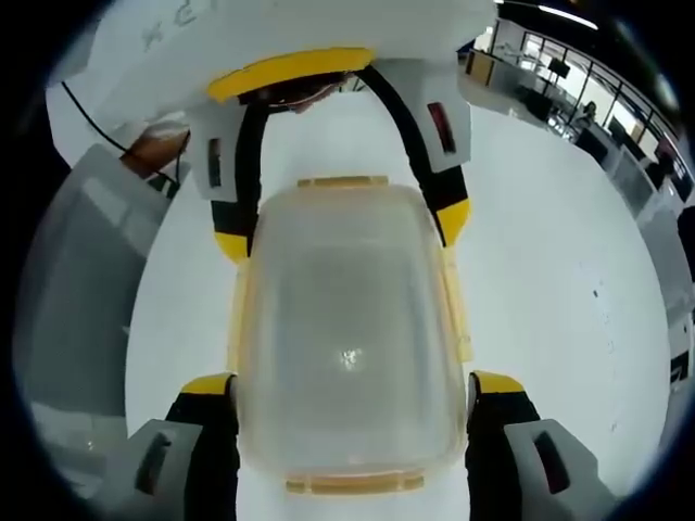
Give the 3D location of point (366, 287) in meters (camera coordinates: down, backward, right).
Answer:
(0.013, -0.152, 0.010)

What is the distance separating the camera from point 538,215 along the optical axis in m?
0.242

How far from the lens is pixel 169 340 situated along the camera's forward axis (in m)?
0.167

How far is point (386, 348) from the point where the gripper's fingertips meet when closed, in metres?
0.013

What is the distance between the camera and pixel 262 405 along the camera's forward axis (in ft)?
0.365

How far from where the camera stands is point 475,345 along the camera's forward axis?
168 mm

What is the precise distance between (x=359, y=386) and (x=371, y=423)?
0.024 metres

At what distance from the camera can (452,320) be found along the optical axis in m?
0.131

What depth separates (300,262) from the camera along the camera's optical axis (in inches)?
6.20

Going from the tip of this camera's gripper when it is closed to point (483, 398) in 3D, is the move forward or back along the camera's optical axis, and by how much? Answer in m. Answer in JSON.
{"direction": "back", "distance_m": 0.057}

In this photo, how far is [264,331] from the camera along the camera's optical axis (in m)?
0.135

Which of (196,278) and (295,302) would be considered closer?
(295,302)

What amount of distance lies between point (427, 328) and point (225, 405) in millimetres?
119

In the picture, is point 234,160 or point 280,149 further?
point 280,149

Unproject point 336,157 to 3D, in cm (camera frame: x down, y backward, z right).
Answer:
(-14.6, -28.1, -2.0)

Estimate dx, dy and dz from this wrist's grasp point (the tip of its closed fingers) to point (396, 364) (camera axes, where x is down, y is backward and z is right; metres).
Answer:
(0.003, 0.000, 0.016)

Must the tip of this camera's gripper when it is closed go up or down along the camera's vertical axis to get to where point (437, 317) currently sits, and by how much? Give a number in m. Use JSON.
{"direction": "up", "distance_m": 0.024}

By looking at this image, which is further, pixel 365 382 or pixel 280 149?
pixel 280 149

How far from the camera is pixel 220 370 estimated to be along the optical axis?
15.9cm

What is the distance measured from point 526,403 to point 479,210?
23.4 cm

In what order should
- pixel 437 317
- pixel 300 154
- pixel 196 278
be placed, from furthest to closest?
pixel 300 154 > pixel 196 278 > pixel 437 317

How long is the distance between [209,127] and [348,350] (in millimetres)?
137

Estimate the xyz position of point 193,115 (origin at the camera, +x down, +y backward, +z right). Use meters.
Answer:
(-0.060, -0.059, -0.062)

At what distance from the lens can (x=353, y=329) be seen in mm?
139

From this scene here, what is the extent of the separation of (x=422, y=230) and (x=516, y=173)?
0.285 m

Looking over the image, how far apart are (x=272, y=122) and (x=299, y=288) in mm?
362

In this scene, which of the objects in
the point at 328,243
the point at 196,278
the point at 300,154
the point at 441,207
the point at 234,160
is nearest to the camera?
the point at 234,160
